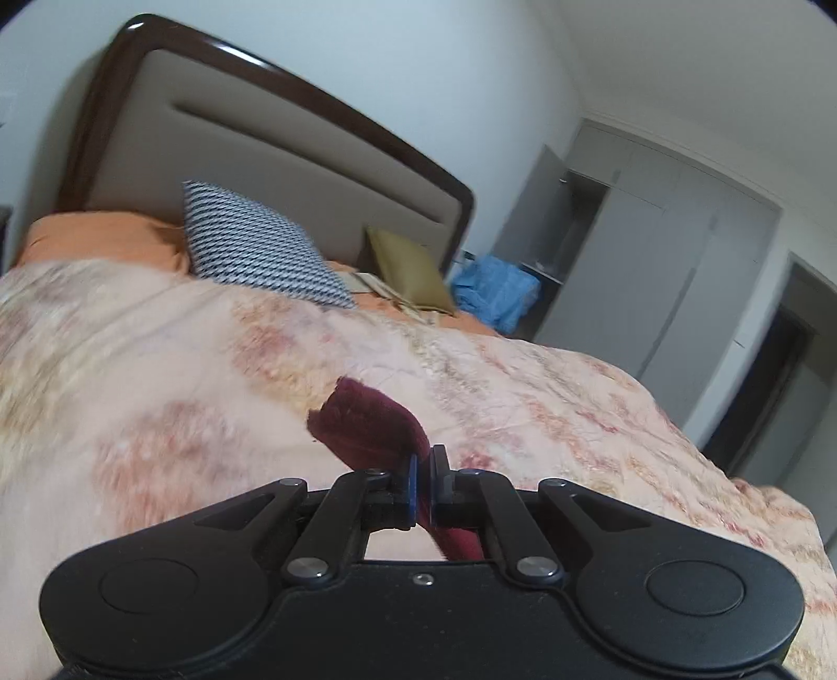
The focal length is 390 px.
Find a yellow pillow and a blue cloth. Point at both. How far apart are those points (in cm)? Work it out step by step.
Yellow pillow: pixel (408, 268), depth ≈ 150.4 cm
Blue cloth: pixel (489, 289), depth ≈ 249.7 cm
Difference across the image ≈ 49.8 cm
Depth difference = 249.7 − 150.4 = 99.3 cm
Distance = √(difference across the image² + depth difference²) = √(49.8² + 99.3²) = 111.1 cm
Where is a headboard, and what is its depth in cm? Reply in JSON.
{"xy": [178, 104], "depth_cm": 74.3}
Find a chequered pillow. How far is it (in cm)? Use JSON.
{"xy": [239, 241], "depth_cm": 77.9}
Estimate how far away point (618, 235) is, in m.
2.505
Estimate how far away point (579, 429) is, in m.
0.797
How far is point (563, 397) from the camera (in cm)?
99.0
